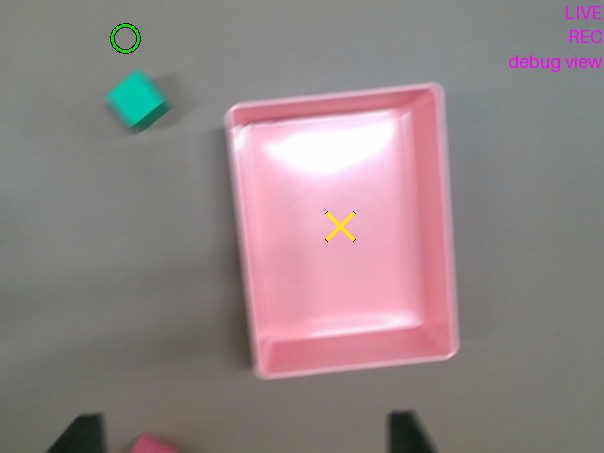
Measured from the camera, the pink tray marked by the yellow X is twenty-six inches away.
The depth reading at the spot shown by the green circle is twenty-four inches.
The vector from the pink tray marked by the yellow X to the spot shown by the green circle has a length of fifteen inches.
